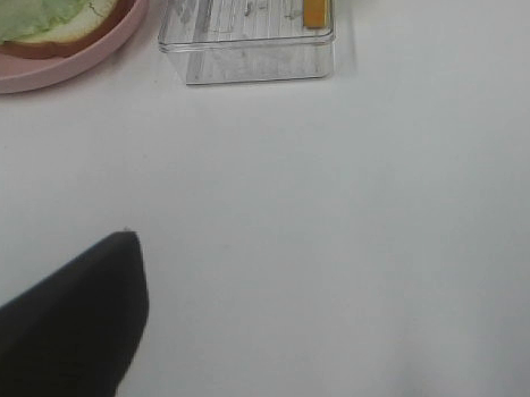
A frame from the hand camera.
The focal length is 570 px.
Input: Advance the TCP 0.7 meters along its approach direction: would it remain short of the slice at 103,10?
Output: Nope
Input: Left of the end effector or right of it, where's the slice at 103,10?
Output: I'd say left.
